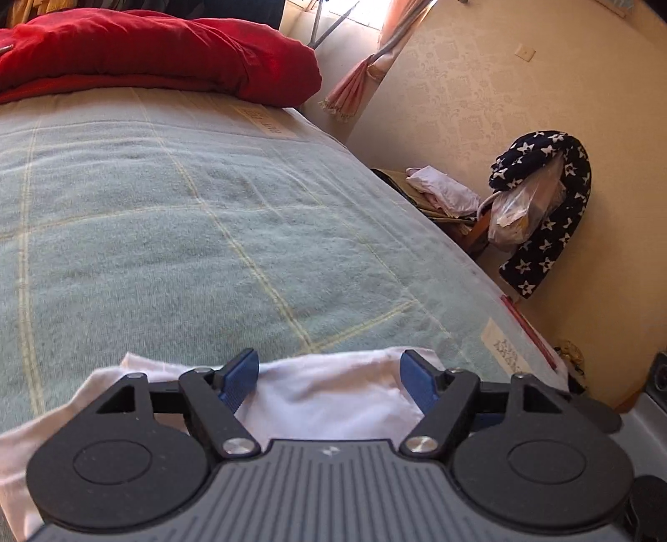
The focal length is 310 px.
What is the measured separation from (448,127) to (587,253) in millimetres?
907

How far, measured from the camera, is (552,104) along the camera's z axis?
976 mm

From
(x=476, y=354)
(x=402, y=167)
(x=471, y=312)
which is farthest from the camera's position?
(x=402, y=167)

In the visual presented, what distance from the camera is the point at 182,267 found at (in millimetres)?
189

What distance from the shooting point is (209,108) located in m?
0.46

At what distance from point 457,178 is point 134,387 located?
5.152 ft

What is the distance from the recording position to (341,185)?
44.9 centimetres

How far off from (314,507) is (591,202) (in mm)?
1532

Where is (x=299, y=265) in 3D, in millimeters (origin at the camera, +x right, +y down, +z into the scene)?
(-24, -13, 254)

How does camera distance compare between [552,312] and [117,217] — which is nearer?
[117,217]

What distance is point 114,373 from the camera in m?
0.10

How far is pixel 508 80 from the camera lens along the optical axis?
1.08 m

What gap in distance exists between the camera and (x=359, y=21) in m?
1.52

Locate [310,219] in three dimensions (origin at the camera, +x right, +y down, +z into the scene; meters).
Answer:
(-0.021, -0.066, 0.326)

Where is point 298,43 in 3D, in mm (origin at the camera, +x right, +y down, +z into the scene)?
(-73, -562, 576)

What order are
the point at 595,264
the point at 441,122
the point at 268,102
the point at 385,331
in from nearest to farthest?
1. the point at 385,331
2. the point at 268,102
3. the point at 595,264
4. the point at 441,122

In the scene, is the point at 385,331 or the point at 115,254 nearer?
the point at 115,254

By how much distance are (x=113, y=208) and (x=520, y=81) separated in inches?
64.51

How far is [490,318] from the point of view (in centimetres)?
37.3

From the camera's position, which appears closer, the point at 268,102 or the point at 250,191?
the point at 250,191

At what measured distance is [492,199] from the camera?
1.02 m

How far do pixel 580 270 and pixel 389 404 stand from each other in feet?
4.68

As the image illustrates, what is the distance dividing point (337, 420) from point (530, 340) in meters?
0.41
